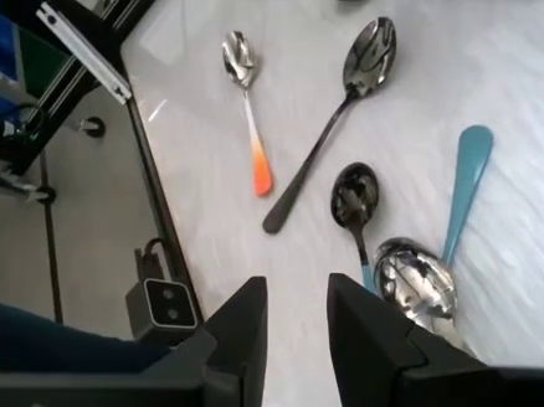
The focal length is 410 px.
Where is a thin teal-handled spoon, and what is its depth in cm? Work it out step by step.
Pixel: (476, 142)
Edge pixels: (452, 258), (479, 125)
Size in the image = sqrt((479 - 452)^2 + (258 - 125)^2) = 136 px
Physical size: about 8.2 cm
Distance from the camera = focal length * physical size / size in the image = 410 * 8.2 / 136 = 24.7 cm
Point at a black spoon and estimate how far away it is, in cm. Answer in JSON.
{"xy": [354, 192], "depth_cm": 27.2}
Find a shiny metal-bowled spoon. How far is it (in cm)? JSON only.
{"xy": [239, 55], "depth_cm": 38.2}
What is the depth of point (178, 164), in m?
0.426
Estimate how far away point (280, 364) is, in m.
0.284
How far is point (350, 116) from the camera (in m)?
0.304
